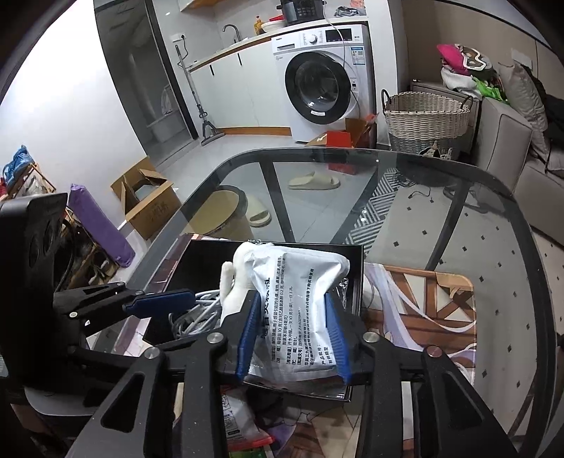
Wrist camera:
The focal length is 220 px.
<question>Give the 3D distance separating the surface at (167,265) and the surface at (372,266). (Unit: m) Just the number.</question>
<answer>0.29</answer>
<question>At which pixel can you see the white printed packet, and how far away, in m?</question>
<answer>(300,303), 0.12 m</answer>
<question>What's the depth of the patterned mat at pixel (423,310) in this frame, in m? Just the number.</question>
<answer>0.18</answer>
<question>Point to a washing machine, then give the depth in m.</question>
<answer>(324,81), 1.00 m</answer>
